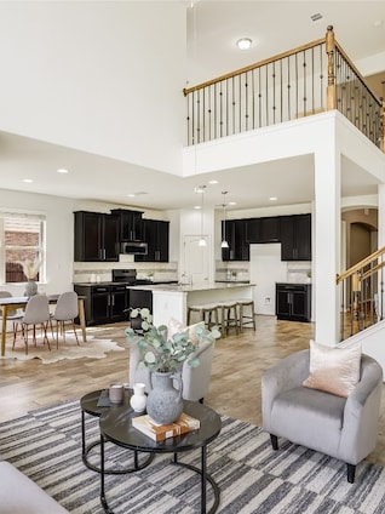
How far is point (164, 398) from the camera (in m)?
2.123
